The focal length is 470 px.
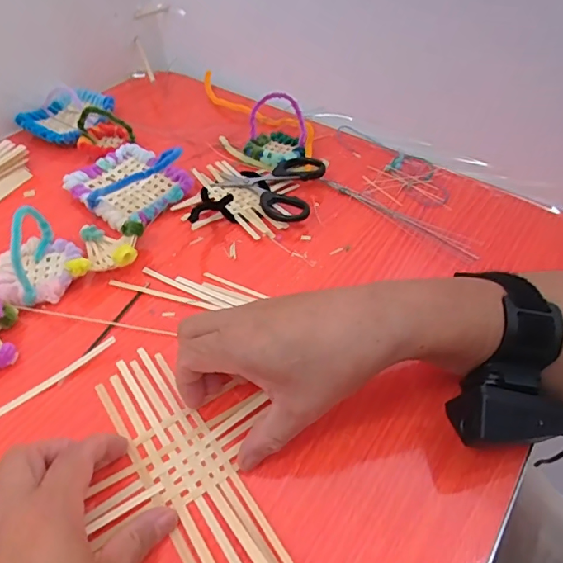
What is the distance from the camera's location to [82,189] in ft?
1.47

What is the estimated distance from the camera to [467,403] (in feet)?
0.90

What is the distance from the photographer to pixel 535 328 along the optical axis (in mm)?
268

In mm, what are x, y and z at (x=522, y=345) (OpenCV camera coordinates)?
(137, 36, 268)

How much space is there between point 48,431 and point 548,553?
46.7 cm

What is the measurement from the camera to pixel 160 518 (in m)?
0.26

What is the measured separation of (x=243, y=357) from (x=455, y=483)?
0.15m

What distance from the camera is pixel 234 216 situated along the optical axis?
17.26 inches

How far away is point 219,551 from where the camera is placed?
0.26 metres

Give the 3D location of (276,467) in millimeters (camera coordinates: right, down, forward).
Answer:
(-3, 114, 289)

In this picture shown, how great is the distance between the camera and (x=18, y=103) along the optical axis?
0.56 m

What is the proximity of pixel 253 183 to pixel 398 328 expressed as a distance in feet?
0.85

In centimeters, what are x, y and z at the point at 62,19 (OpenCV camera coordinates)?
(-27.8, -33.3, 60.1)

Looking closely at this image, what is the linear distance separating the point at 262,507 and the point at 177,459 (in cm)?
6.0

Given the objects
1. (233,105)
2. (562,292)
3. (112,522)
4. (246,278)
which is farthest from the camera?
(233,105)

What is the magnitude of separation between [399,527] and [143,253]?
0.950 ft

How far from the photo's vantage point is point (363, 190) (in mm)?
471

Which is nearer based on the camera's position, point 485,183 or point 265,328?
point 265,328

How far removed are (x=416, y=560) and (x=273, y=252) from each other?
251 mm

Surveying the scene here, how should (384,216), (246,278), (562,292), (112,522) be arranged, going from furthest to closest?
1. (384,216)
2. (246,278)
3. (562,292)
4. (112,522)

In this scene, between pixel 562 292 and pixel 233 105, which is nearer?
pixel 562 292

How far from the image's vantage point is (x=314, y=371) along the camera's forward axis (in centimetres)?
25.1

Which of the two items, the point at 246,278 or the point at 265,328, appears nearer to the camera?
the point at 265,328
